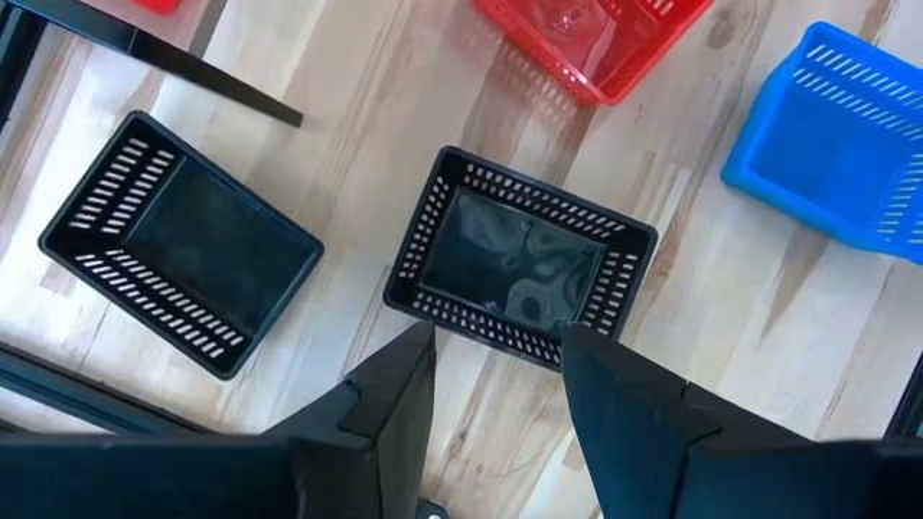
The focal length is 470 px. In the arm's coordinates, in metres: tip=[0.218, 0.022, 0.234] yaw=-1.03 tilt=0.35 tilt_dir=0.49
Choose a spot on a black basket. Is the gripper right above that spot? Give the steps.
Black basket: at (519, 267)
Going straight down, the gripper lands at: (474, 289)
Error right in the picture: about 0.036 m
Error up in the picture: about 0.017 m
Picture right, in the arm's axes = (cos(yaw), sin(yaw)) = (cos(-1.03), sin(-1.03)) = (0.515, -0.857)
Picture up, in the arm's axes = (-sin(yaw), cos(yaw)) = (0.857, 0.515)
Move = error right * picture right + error up * picture up = 0.036 * (0.515, -0.857) + 0.017 * (0.857, 0.515) = (0.033, -0.022) m
New position = tip + move = (0.218, 0.022) + (0.033, -0.022) = (0.251, 0.000) m
Distance to move = sqrt(0.033^2 + (-0.022)^2) = 0.040 m
Lined up (within 0.02 m)? 0.040 >= 0.02, so no
